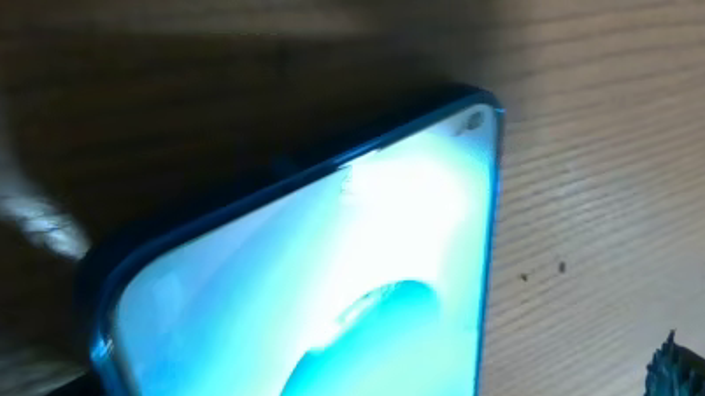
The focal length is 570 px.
How far does the phone at pixel x=286, y=304 lie from the point of view of this shot? Use inches. -> 3 in.
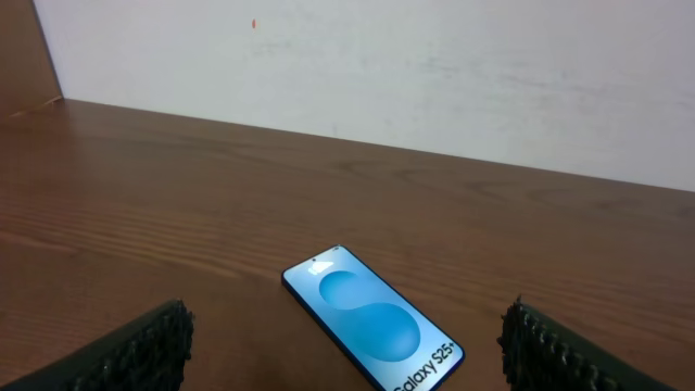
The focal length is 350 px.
How far does the phone at pixel x=406, y=356 lie from the point of view of this shot? Use inches. -> 10 in.
